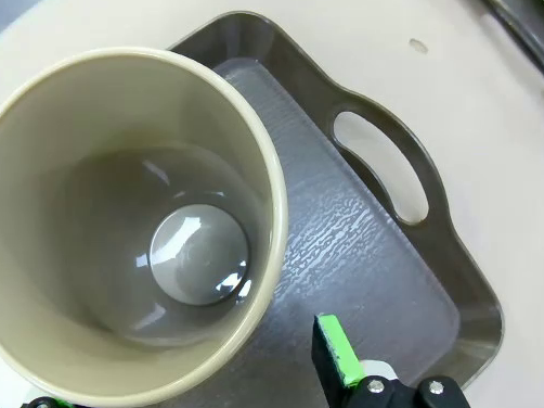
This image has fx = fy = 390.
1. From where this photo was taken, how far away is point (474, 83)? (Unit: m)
0.272 m
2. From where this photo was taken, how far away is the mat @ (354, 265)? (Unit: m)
0.241 m
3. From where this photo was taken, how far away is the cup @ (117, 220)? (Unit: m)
0.182 m
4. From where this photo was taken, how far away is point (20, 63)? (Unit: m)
0.266 m
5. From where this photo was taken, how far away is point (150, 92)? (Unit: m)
0.109 m
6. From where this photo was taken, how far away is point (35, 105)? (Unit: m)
0.094 m
